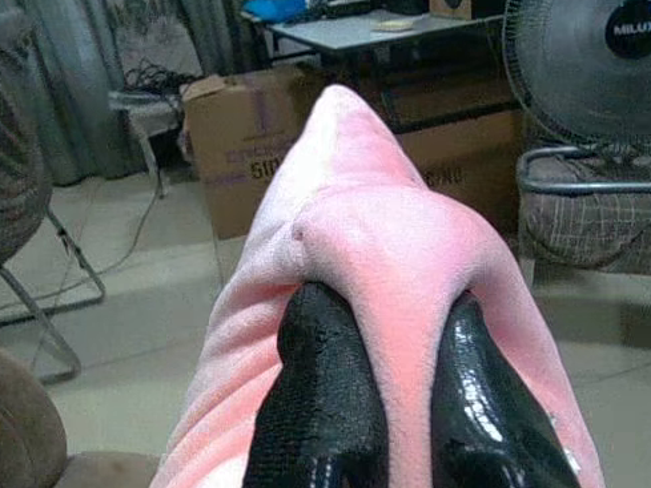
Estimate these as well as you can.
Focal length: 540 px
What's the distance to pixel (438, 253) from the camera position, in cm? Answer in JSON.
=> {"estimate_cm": 7.3}
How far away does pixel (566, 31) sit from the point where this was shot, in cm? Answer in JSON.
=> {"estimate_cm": 95.4}
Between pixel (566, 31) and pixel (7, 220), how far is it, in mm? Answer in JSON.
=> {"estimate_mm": 1232}
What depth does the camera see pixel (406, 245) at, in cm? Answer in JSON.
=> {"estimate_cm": 7.2}
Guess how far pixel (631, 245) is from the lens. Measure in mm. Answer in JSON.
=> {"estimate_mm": 945}
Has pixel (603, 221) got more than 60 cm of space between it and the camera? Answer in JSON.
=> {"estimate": true}
